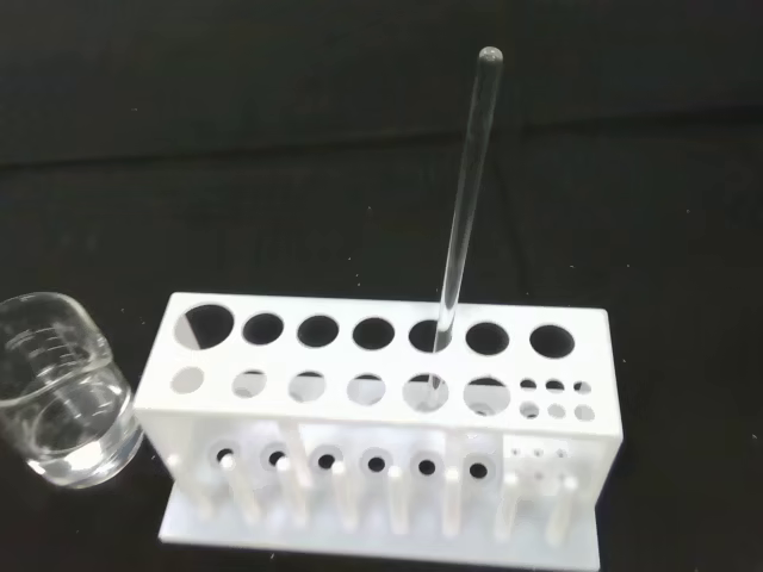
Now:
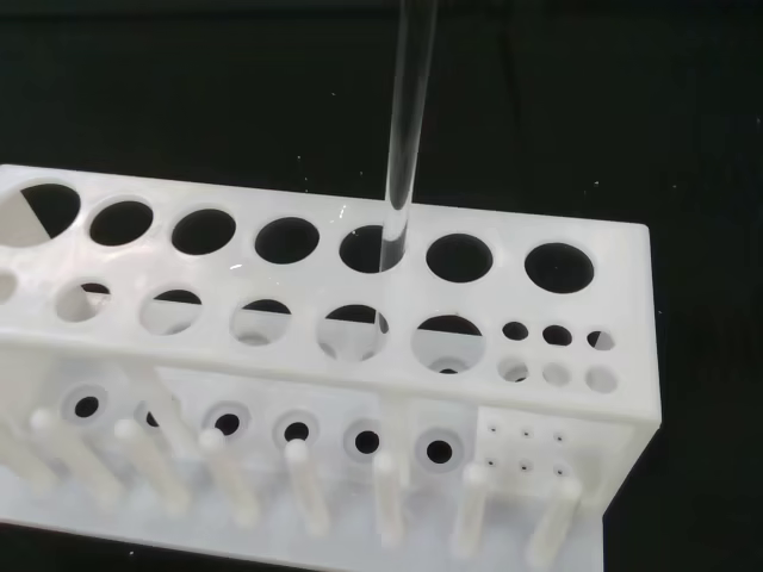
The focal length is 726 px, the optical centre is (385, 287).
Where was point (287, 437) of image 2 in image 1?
[370, 469]
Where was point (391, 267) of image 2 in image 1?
[444, 348]
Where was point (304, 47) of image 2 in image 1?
[342, 173]
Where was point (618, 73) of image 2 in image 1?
[581, 181]
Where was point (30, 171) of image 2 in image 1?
[196, 296]
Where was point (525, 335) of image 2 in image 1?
[534, 387]
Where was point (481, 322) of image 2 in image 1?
[505, 380]
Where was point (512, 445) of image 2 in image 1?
[528, 462]
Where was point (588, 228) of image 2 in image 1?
[568, 313]
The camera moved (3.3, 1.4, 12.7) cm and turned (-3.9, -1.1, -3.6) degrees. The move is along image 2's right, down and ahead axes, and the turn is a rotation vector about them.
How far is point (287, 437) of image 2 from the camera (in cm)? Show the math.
Same point in image 1: (370, 469)
Lens distortion: small
Without the rotation = (370, 469) rotated by (3.9, 1.1, 3.6) degrees = (374, 416)
Disparity in x = 374 - 287 = 87 px
Pixels from centre = 374 - 385 = -11 px
Depth = (focal length * move right - pixels from centre * move ahead) / disparity = (726 * 3.3 - (-11) * 12.7) / 87 = (2395.8 - (-139.7)) / 87 = 2535.5 / 87 = 29.1 cm
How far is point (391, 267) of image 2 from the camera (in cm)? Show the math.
Same point in image 1: (444, 348)
Lens distortion: small
Without the rotation = (444, 348) rotated by (3.9, 1.1, 3.6) degrees = (455, 303)
Disparity in x = 455 - 391 = 64 px
Pixels from centre = 455 - 385 = 70 px
Depth = (focal length * move right - pixels from centre * move ahead) / disparity = (726 * 3.3 - 70 * 12.7) / 64 = (2395.8 - 889) / 64 = 1506.8 / 64 = 23.5 cm
